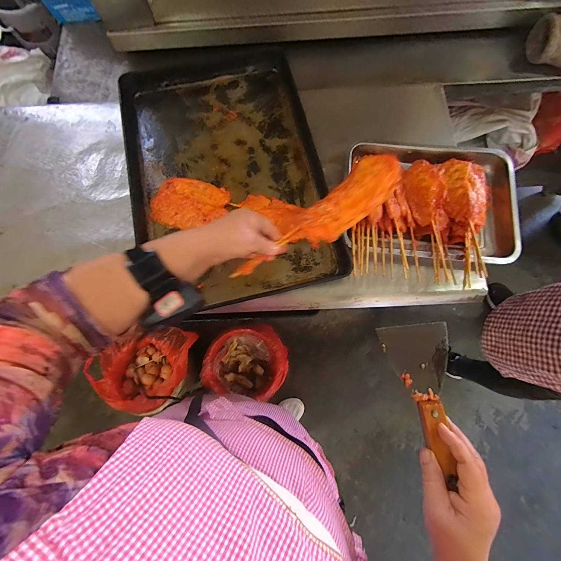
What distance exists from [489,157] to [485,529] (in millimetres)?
651

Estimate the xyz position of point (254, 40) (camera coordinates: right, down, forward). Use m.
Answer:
(-0.074, -0.676, 0.782)

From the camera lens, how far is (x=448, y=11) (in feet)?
2.400

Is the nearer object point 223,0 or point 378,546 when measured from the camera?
point 223,0

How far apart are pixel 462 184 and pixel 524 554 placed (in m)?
1.456

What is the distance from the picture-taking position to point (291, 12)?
72.4 centimetres

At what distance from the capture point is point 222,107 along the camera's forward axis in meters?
0.694

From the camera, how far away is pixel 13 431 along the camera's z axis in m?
0.190

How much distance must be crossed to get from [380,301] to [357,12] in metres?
0.759

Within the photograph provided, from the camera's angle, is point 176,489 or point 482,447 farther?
point 482,447

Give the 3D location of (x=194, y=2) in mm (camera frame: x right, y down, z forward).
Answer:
(-213, -691, 690)

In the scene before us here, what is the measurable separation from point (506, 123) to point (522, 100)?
0.231 meters

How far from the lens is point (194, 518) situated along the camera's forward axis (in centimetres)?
19.3

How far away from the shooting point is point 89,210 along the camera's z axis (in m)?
0.627

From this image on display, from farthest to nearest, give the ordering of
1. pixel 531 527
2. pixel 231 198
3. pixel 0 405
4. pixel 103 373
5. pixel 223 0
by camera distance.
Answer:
pixel 531 527 → pixel 103 373 → pixel 223 0 → pixel 231 198 → pixel 0 405

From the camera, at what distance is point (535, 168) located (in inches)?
55.20

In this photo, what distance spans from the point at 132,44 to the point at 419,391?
1050 mm

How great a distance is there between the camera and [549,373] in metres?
0.577

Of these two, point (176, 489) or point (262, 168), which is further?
point (262, 168)

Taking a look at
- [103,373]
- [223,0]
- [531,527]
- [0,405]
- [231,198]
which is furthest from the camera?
[531,527]

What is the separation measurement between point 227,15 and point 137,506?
986 millimetres

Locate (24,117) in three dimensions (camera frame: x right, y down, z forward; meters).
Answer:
(-0.648, -0.412, 0.703)

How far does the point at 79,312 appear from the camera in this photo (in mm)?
276
